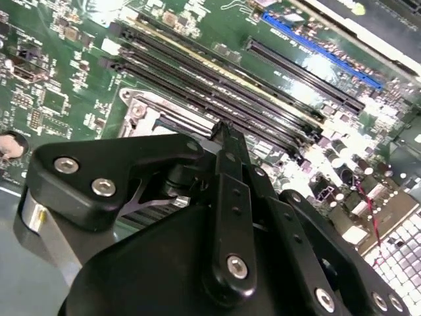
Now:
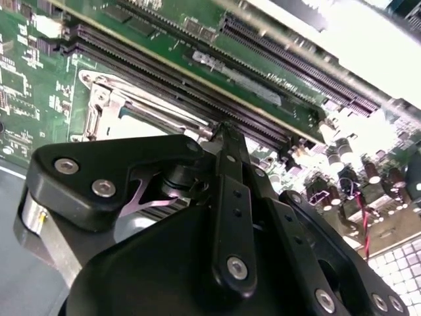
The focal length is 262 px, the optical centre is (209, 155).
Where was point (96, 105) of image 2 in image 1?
[131, 120]
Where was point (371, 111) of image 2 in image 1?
[359, 109]
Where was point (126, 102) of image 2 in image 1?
[160, 115]
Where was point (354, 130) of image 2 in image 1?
[346, 131]
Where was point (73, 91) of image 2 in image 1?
[110, 108]
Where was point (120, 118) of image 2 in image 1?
[152, 130]
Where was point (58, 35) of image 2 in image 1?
[118, 54]
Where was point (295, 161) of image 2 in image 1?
[305, 157]
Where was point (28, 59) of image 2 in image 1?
[75, 81]
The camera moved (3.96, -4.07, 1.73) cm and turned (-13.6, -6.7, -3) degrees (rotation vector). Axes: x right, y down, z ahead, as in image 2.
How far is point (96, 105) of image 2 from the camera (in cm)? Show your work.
Same point in image 1: (131, 120)
Lens distortion: small
Corrected for the turn = (131, 120) rotated by (13.6, 6.7, 3) degrees = (163, 52)
Shift in x = 163 - 96 = 67 px
Pixels from centre = 163 - 209 = -46 px
Depth = (focal length * move right - pixels from centre * move ahead) / shift = (262 * 3.96 - (-46) * 1.73) / 67 = (1037.52 - (-79.58)) / 67 = 1117.1 / 67 = 16.7 cm
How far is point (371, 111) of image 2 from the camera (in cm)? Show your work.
Same point in image 1: (359, 109)
Lens distortion: small
Corrected for the turn = (359, 109) rotated by (13.6, 6.7, 3) degrees = (421, 44)
Shift in y = 44 - 111 = -67 px
Pixels from centre = 44 - 155 = -111 px
Depth = (focal length * move down - pixels from centre * move ahead) / shift = (262 * (-4.07) - (-111) * 1.73) / (-67) = (-1066.34 - (-192.03)) / (-67) = -874.31 / (-67) = 13.0 cm
